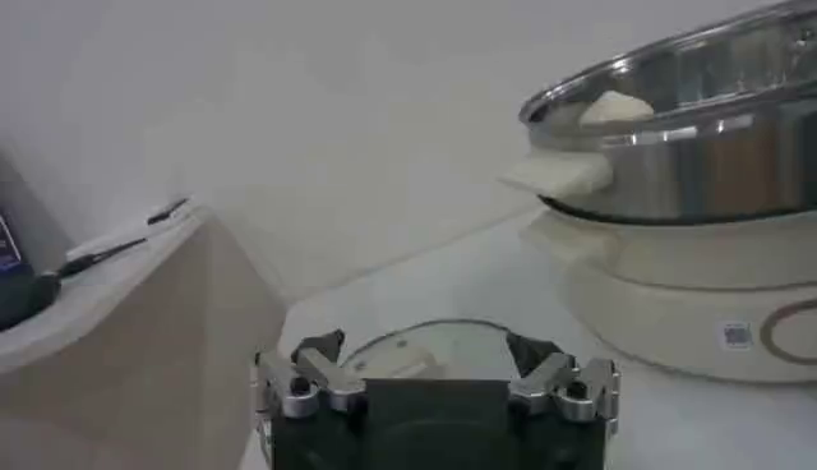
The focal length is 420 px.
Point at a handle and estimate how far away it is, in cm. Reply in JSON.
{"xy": [554, 174], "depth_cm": 29.9}
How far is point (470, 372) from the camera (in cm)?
43.5
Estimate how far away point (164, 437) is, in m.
0.785
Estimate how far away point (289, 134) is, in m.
0.628
